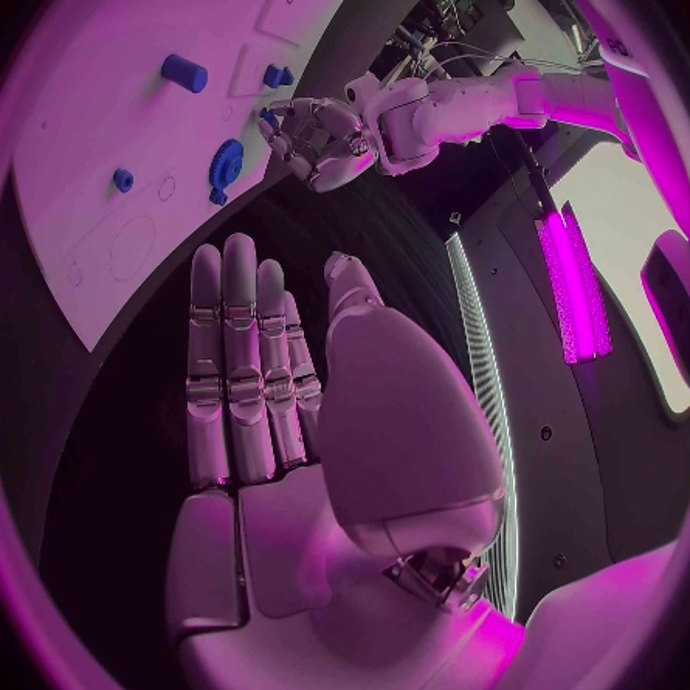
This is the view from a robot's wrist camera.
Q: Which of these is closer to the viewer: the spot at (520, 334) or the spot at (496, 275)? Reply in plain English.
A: The spot at (520, 334).
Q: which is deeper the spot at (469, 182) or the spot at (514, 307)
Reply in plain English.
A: Looks like the spot at (469, 182).
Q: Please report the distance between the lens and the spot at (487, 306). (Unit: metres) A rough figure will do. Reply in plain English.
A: Its depth is about 2.0 m.
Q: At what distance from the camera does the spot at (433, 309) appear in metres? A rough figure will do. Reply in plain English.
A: Around 1.7 m.
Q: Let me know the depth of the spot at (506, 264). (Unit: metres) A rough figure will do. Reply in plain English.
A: I'd estimate 1.9 m.
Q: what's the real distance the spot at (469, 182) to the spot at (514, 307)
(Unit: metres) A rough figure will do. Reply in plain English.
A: Straight line: 1.8 m.
